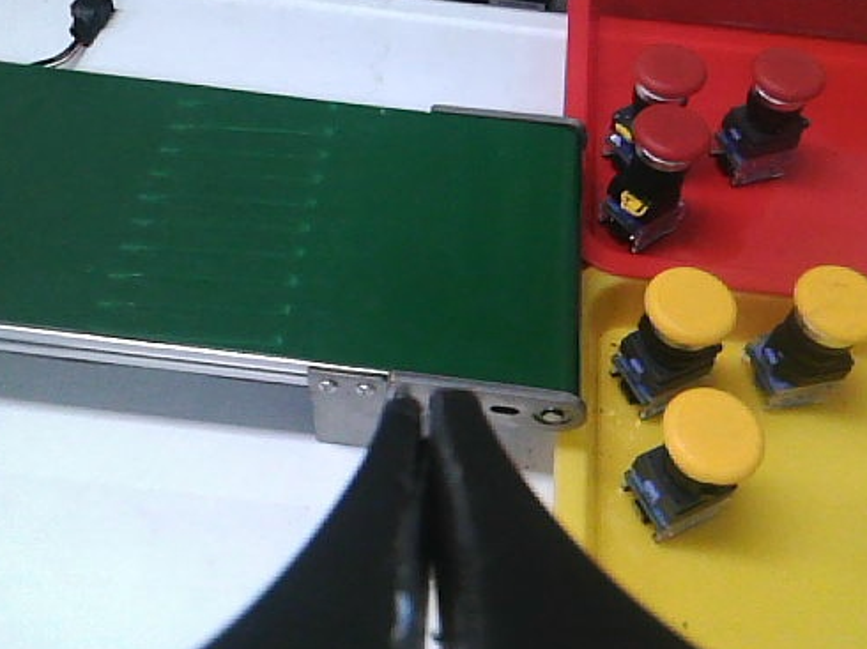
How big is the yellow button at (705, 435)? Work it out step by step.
Actual size: about 3.6 cm
Edges: (664, 435), (761, 435)
Size in the image = 761 - 664 = 97 px
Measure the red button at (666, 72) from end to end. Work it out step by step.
Actual size: about 3.6 cm
Edges: (634, 72), (705, 72)
Size in the image = 705 - 634 = 71 px
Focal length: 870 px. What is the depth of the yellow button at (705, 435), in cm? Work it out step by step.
Depth = focal length * actual size / size in the image = 870 * 3.6 / 97 = 32.3 cm
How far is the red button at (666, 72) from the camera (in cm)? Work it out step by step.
Depth = focal length * actual size / size in the image = 870 * 3.6 / 71 = 44.1 cm
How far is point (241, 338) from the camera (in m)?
0.36
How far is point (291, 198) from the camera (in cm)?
40.5
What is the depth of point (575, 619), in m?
0.07
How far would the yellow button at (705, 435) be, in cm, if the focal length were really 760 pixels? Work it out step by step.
Depth = focal length * actual size / size in the image = 760 * 3.6 / 97 = 28.2 cm
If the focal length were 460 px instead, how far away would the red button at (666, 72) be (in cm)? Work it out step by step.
Depth = focal length * actual size / size in the image = 460 * 3.6 / 71 = 23.3 cm
